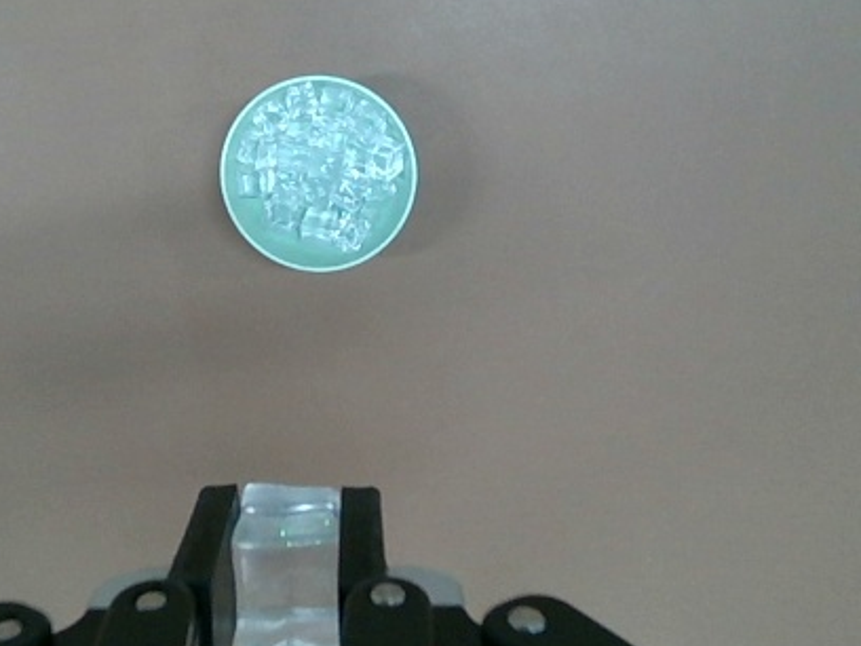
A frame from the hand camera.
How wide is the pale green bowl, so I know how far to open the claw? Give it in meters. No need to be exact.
0.13 m.
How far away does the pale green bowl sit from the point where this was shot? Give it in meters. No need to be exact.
0.58 m.
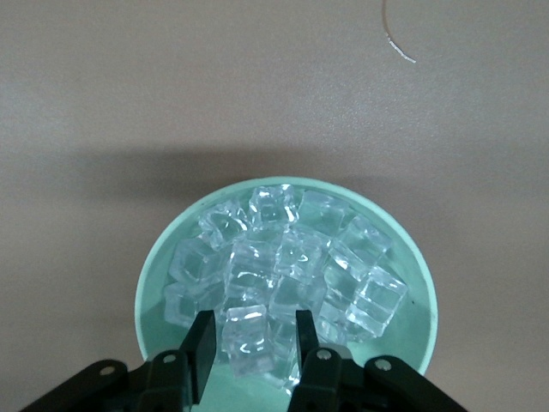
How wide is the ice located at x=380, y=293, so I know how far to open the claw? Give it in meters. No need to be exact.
0.02 m.
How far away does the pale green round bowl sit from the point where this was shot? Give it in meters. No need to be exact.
0.15 m.
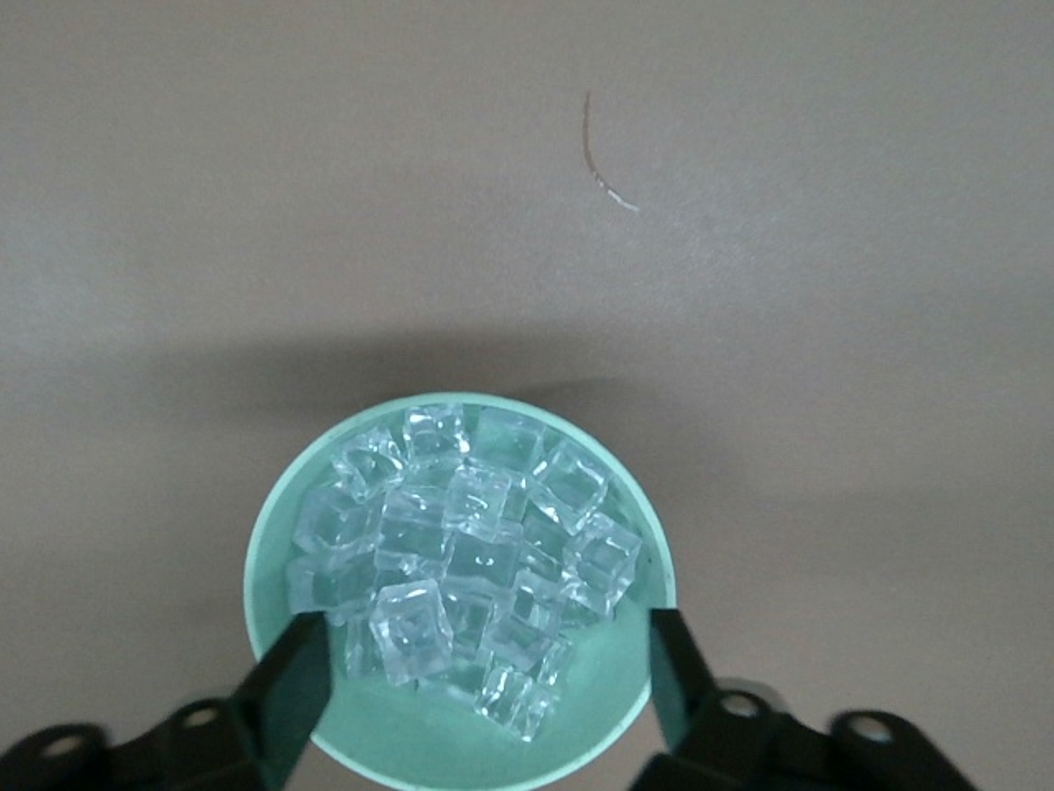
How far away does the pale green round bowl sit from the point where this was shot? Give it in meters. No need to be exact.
0.22 m.
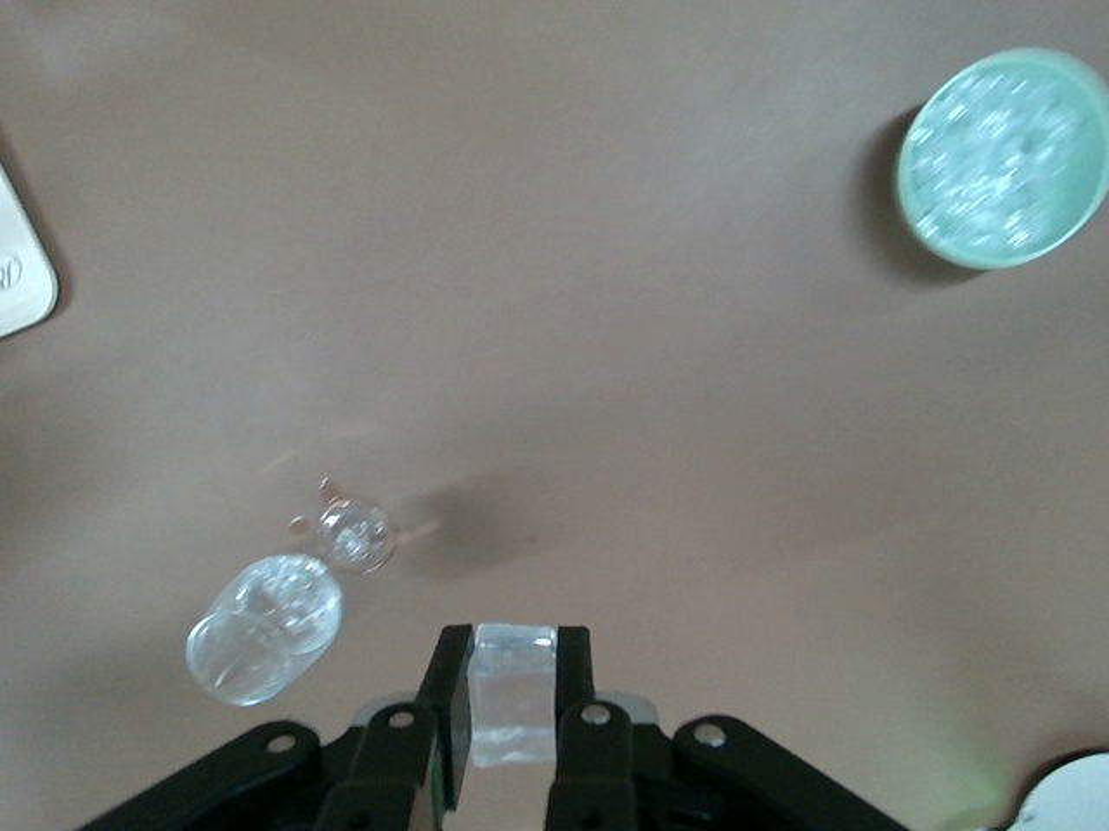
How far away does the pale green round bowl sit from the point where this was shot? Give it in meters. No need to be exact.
0.45 m.
